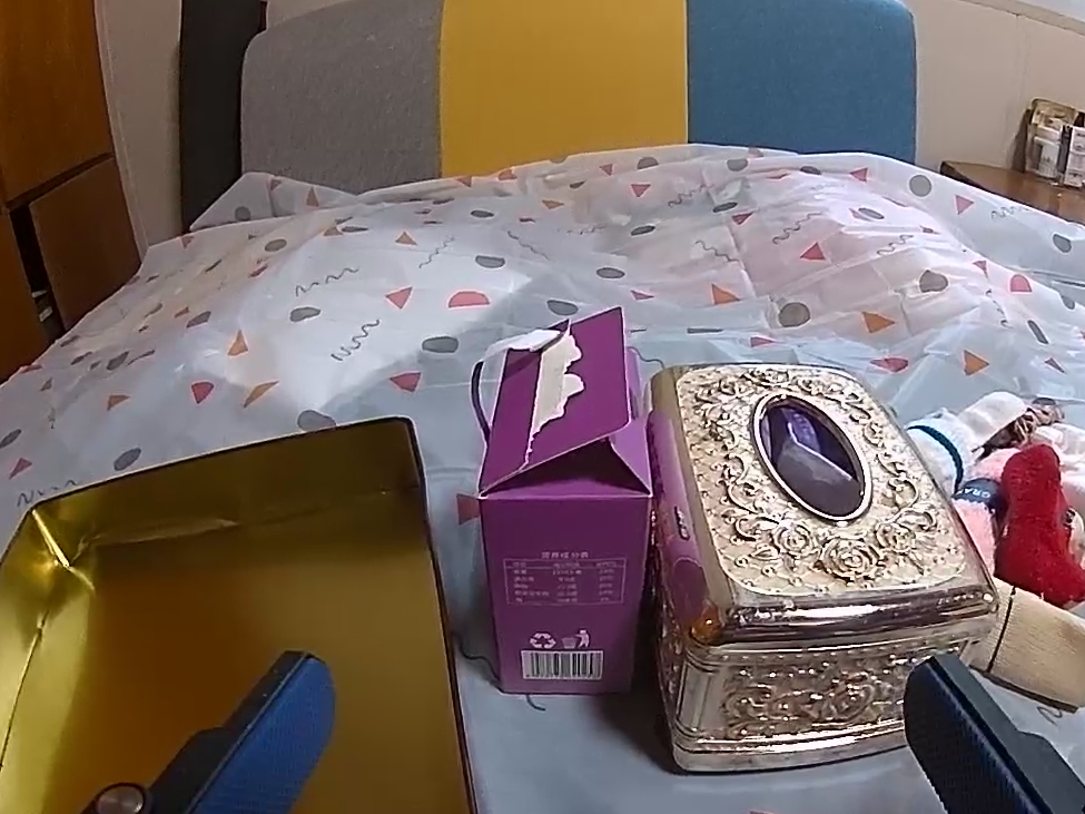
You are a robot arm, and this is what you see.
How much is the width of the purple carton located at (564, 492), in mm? 59mm.
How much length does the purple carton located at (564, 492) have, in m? 0.152m.
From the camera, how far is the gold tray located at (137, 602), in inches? 12.8in.
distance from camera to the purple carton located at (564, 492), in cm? 23.0cm.
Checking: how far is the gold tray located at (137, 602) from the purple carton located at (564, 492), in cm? 29.3cm.
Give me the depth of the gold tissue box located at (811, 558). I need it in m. 0.228m.
